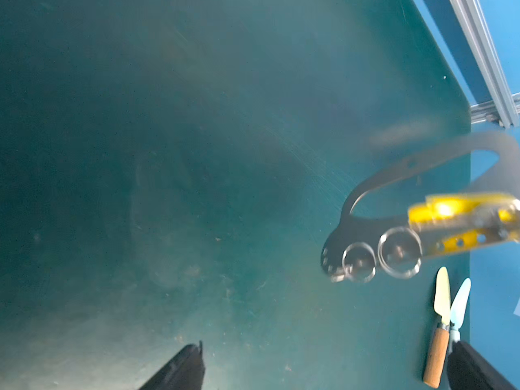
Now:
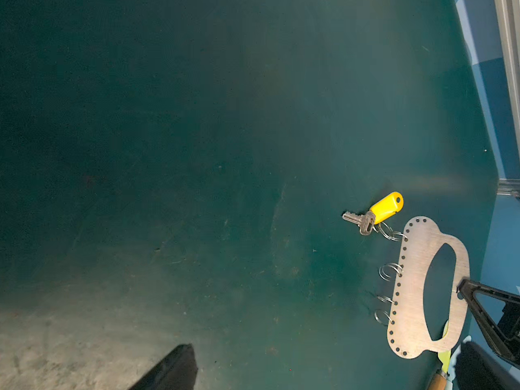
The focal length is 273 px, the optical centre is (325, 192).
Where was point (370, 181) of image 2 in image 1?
[285, 138]
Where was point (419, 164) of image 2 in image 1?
[356, 106]
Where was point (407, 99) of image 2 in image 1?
[318, 30]
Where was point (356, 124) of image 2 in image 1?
[241, 71]
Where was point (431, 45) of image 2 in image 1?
out of view
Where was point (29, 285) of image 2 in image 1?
out of view
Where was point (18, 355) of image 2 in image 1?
out of view
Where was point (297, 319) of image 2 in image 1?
[211, 329]
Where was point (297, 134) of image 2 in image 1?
[135, 97]
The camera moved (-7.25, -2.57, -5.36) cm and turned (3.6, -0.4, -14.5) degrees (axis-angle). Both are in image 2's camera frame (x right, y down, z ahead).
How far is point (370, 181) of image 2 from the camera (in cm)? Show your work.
Same point in image 1: (285, 138)
Lens distortion: small
Corrected for the turn = (285, 138) rotated by (-3.6, 0.4, 14.5) degrees = (300, 148)
Disparity in x = 300 − 370 = -70 px
Pixels from centre = 300 − 325 = -25 px
Depth = (focal length × move right − pixels from centre × move ahead) ÷ disparity = (273 × (-7.25) − (-25) × (-5.36)) ÷ (-70) = (-1979.25 − 134) ÷ (-70) = -2113.25 ÷ (-70) = 30.2 cm
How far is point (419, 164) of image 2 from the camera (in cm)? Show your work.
Same point in image 1: (356, 106)
Lens distortion: small, but non-square pixels can throw off triangulation
Depth ≈ 38.0 cm
